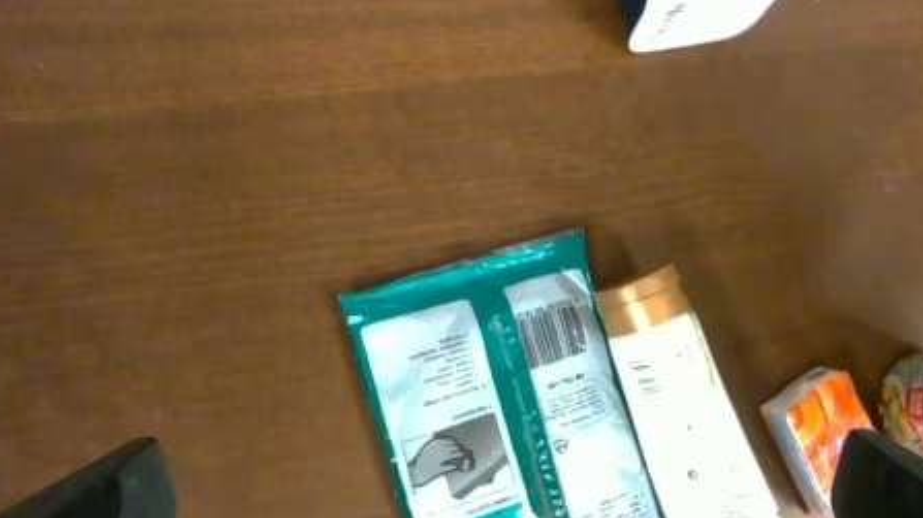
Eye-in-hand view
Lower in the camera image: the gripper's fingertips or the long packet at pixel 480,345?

The gripper's fingertips

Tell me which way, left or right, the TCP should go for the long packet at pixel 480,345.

Left

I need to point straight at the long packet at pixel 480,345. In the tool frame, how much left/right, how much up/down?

1.6 cm to the left; 14.2 cm down

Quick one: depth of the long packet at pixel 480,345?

36.4 cm

